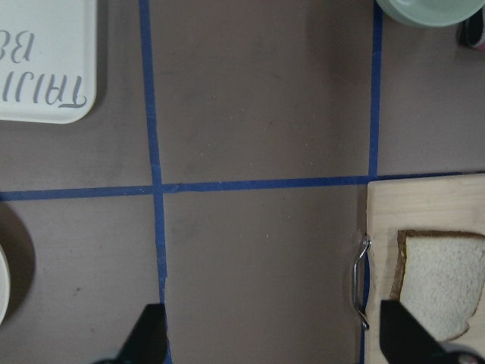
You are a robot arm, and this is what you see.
**Camera-frame coordinates of the bread (x right, y down, z forward), in inches?**
8.6, 3.7, 15.3

